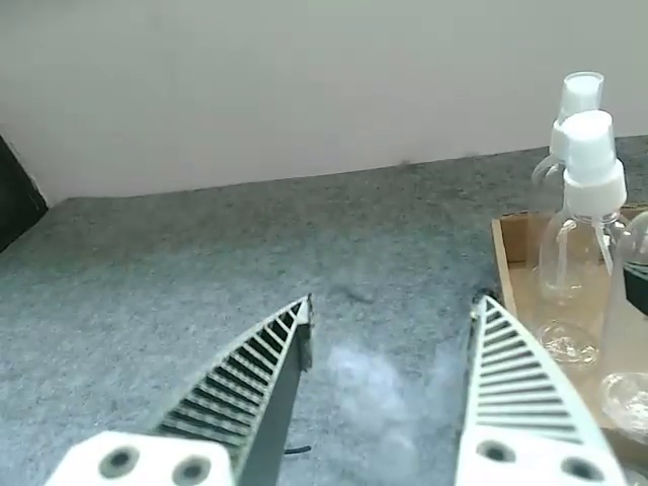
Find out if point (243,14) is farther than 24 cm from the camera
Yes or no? Yes
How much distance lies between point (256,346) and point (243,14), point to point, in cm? roughly 37.6 cm
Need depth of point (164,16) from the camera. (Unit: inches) About 16.4 in from the camera.
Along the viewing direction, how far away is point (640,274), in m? Depth: 0.149 m.
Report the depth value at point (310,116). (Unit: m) The camera is 0.458 m from point (310,116).
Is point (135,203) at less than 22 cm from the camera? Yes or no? No
